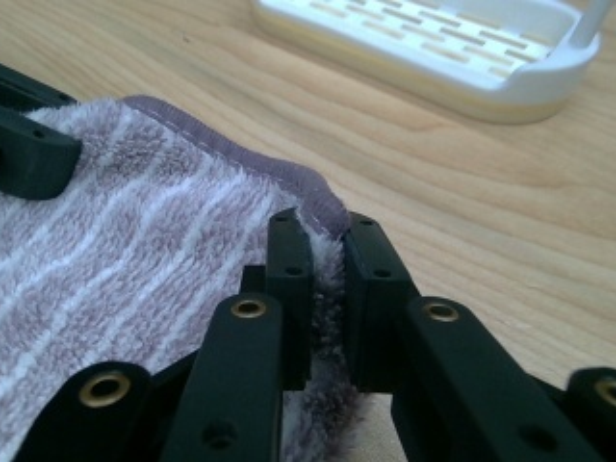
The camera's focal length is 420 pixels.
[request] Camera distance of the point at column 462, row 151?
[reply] 169 millimeters
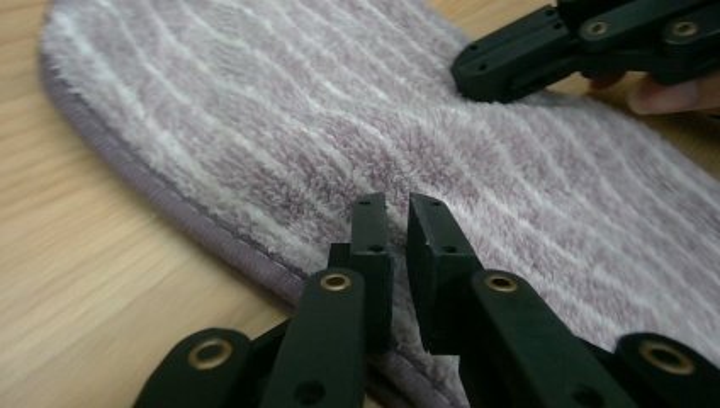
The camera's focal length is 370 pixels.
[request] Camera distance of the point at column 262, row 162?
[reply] 109 millimeters
